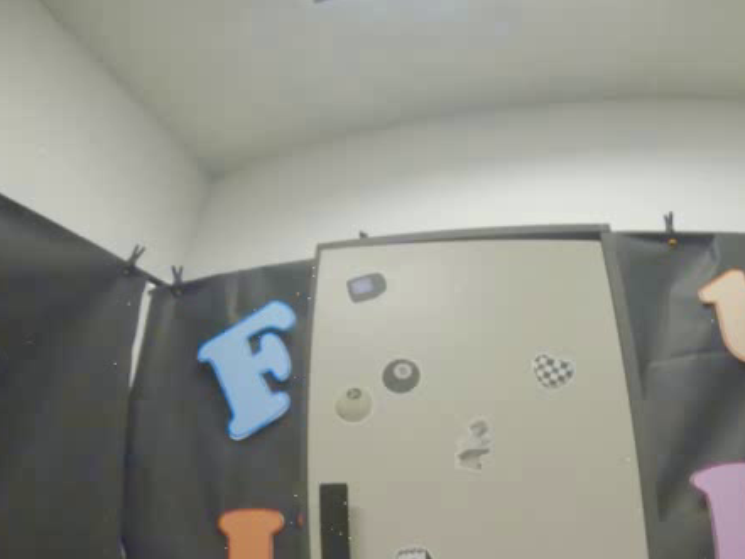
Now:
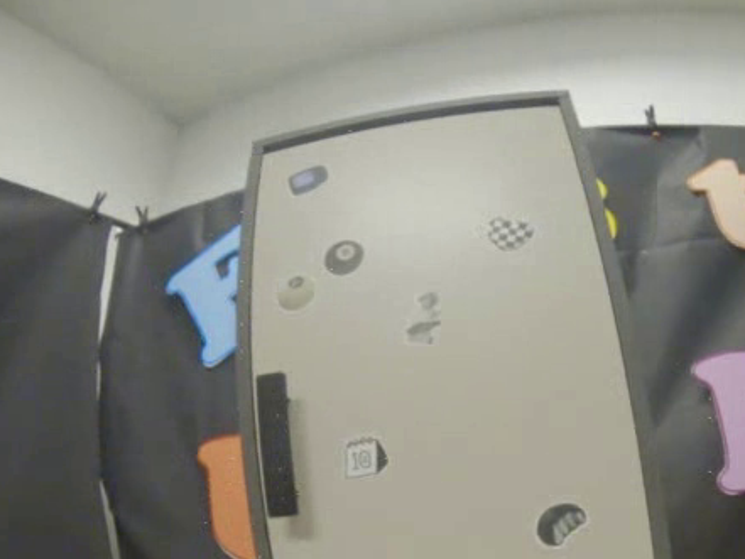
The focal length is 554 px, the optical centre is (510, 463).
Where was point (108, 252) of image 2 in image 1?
[142, 308]
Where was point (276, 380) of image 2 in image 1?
[339, 490]
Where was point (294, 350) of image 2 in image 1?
[352, 460]
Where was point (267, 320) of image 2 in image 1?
[326, 426]
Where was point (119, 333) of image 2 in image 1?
[146, 391]
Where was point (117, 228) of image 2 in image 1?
[151, 285]
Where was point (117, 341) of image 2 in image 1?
[144, 400]
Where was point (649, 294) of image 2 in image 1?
[657, 405]
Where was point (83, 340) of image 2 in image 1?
[113, 394]
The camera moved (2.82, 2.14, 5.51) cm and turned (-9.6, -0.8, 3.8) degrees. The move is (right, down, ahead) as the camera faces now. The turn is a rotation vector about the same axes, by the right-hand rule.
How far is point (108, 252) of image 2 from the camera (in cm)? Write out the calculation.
Same point in image 1: (142, 308)
Lens distortion: too large to triangulate
Depth by eye ≈ 95.4 cm
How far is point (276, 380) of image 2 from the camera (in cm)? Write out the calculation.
Same point in image 1: (339, 490)
Lens distortion: too large to triangulate
Depth by eye ≈ 31.2 cm
